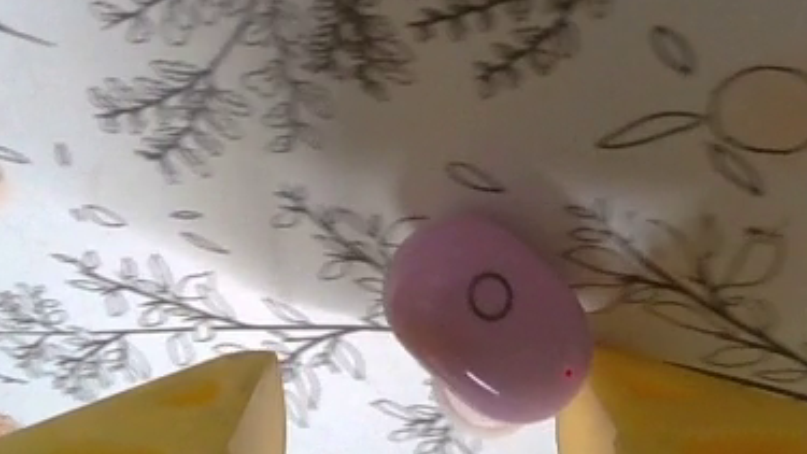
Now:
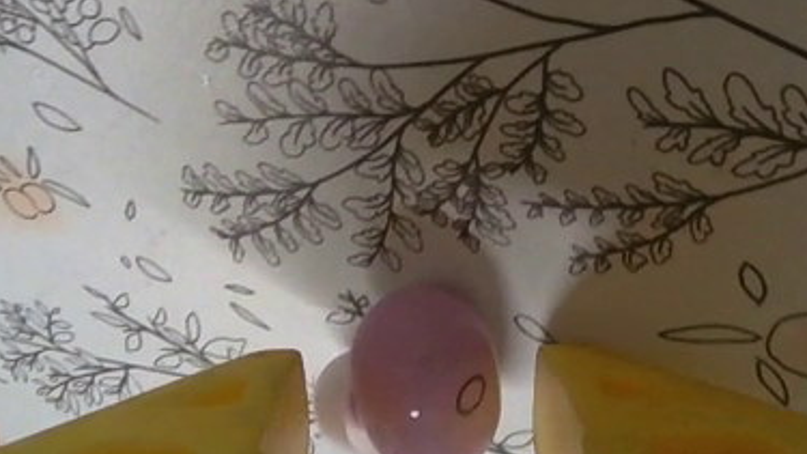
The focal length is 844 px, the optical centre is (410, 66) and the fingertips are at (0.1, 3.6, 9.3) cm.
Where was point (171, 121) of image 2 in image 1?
[61, 41]
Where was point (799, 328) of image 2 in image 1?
[740, 92]
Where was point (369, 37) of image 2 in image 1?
out of view
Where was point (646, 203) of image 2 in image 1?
out of view
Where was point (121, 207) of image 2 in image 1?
[53, 154]
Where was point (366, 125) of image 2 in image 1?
out of view
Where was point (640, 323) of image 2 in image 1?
[573, 138]
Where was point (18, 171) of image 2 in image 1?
out of view
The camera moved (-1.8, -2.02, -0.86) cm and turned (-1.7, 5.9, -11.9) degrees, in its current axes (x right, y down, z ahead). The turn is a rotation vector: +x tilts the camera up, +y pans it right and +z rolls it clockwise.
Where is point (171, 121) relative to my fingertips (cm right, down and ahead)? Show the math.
Same point in image 1: (61, 41)
Lens distortion: small
With the camera's turn undone = (61, 41) rotated by (1.7, -5.9, 11.9) degrees = (-30, -70)
Parallax in x = -30 − 171 = -201 px
Pixels from centre = -30 − 410 = -440 px
Depth = (focal length × move right − pixels from centre × move ahead) ÷ parallax = (844 × (-1.8) − (-440) × (-0.86)) ÷ (-201) = (-1519.2 − 378.4) ÷ (-201) = -1897.6 ÷ (-201) = 9.4 cm
Right of the camera = (x − centre x) × depth ÷ focal length = (171 − 410) × 9.4 ÷ 844 = -2.7 cm
Down from the camera = (y − centre y) × depth ÷ focal length = (121 − 66) × 9.4 ÷ 844 = 0.6 cm
From the fingertips = (right, down, depth) − fingertips = (-2.7, 0.6, 9.4) − (0.1, 3.6, 9.3) = (-2.8, -3.0, 0.1) cm
If I closed now, would that point be between the fingertips? no
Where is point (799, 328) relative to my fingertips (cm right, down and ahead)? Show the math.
Same point in image 1: (740, 92)
Lens distortion: small
With the camera's turn undone = (740, 92) rotated by (1.7, -5.9, 11.9) degrees = (634, 123)
Parallax in y = 123 − 328 = -205 px
Pixels from centre = 123 − 66 = 57 px
Depth = (focal length × move down − pixels from centre × move ahead) ÷ parallax = (844 × (-2.02) − 57 × (-0.86)) ÷ (-205) = (-1704.88 − (-49.02)) ÷ (-205) = -1655.86 ÷ (-205) = 8.1 cm
Right of the camera = (x − centre x) × depth ÷ focal length = (799 − 410) × 8.1 ÷ 844 = 3.7 cm
Down from the camera = (y − centre y) × depth ÷ focal length = (328 − 66) × 8.1 ÷ 844 = 2.5 cm
From the fingertips = (right, down, depth) − fingertips = (3.7, 2.5, 8.1) − (0.1, 3.6, 9.3) = (3.6, -1.1, -1.2) cm
If I closed now, would that point be between the fingertips? maybe
